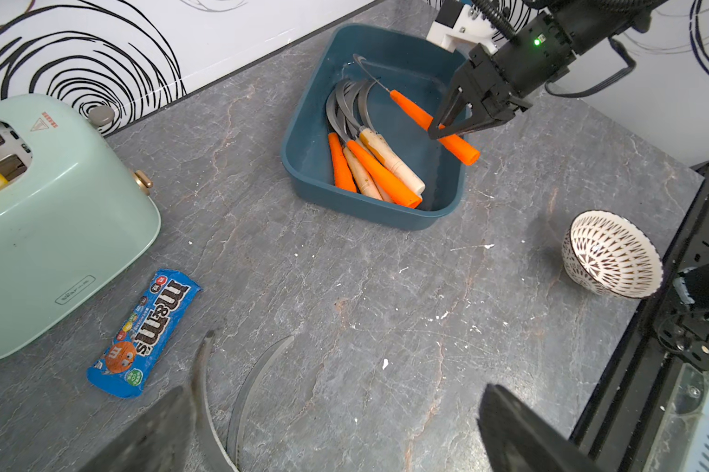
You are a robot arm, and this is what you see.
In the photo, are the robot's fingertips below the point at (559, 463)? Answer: no
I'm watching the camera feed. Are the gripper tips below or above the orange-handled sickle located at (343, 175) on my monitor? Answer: below
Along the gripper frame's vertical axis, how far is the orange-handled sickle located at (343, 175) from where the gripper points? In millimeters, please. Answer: down 67
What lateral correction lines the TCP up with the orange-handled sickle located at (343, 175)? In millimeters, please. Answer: right 12
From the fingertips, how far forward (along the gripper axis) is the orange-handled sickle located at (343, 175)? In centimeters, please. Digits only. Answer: 38.0
